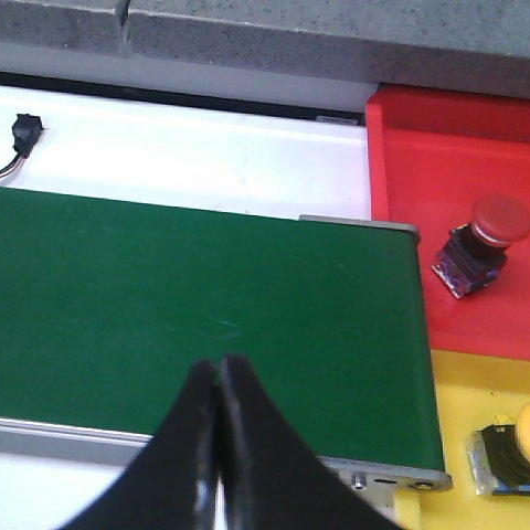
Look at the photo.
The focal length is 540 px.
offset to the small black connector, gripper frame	6.3 inches to the left, 0.3 inches up, 14.5 inches forward
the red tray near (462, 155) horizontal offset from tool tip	8.5 inches to the right
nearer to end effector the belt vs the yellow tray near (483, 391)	The belt
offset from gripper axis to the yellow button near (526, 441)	6.0 inches to the right, 4.4 inches down
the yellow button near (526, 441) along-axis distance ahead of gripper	4.8 inches
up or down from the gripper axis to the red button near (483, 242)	Down
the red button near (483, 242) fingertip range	11.4 inches
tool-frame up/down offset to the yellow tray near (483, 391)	5.4 inches down
